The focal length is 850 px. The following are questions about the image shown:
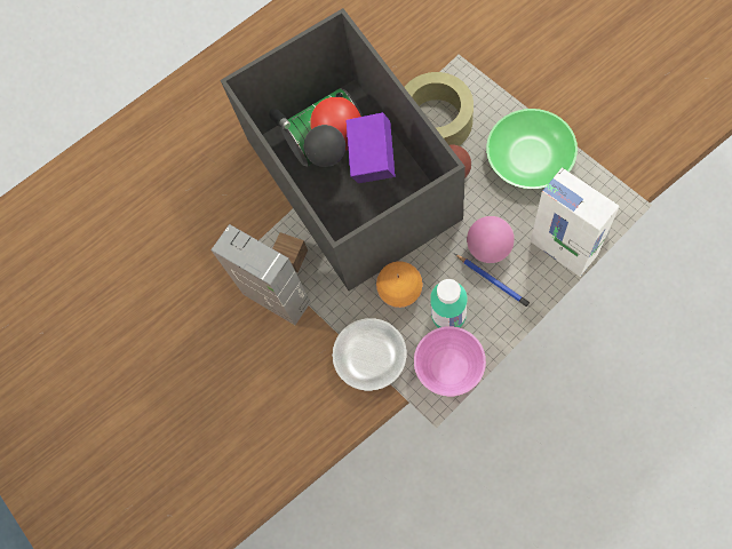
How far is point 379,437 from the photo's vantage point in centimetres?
191.3

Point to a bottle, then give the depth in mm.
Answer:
(448, 304), 1113 mm

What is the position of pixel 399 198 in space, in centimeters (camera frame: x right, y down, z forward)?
(5.1, -11.3, 127.1)

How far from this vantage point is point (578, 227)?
1081mm

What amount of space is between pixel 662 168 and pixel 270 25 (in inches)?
26.06

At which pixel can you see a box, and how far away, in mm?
(262, 273), 1060 mm

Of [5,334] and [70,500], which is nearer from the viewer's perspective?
[70,500]

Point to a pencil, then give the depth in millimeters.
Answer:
[494,280], 1208 millimeters

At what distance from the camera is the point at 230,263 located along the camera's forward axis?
1.083 meters

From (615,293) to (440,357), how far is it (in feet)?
3.045

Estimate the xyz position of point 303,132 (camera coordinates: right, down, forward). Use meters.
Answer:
(-0.091, -0.207, 1.242)

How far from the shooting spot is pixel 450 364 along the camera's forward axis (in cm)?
117.7

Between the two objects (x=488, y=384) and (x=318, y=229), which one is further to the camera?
(x=488, y=384)

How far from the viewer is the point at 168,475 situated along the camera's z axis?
1166 mm

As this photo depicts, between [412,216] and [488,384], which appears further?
[488,384]

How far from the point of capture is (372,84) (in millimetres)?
1263

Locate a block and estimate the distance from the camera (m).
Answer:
(291, 249), 1.221 m

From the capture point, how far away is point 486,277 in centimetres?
121.2

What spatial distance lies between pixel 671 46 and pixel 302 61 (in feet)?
1.881

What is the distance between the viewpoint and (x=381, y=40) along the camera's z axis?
1372 millimetres

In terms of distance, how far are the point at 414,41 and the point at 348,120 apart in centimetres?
29.0
